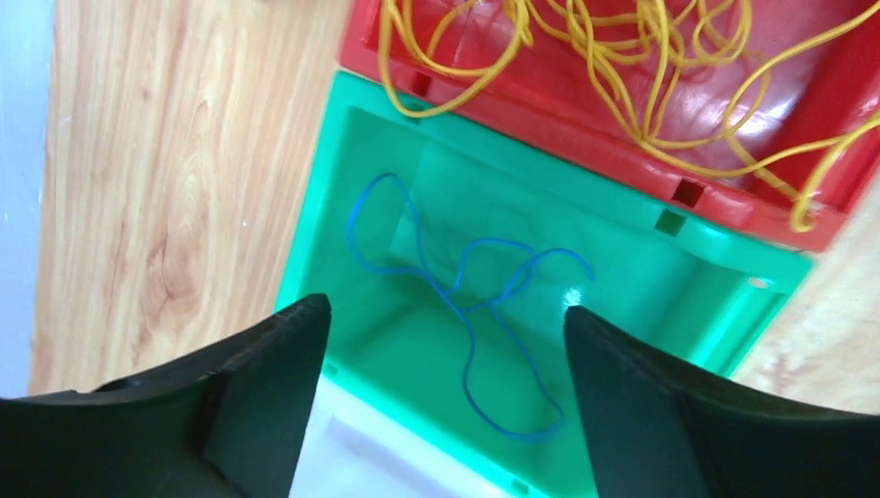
> please estimate depth for the green bin at (322, 208)
In centimetres, please. Roughly is fine. Use a full sentence.
The z-distance from the camera to the green bin at (322, 208) is 17 cm.
> Side offset from my fingertips to the green bin at (322, 208), in centimetres? Roughly is fine. Use a full sentence.
The left-right offset of the green bin at (322, 208) with respect to the end effector is 5 cm to the left.
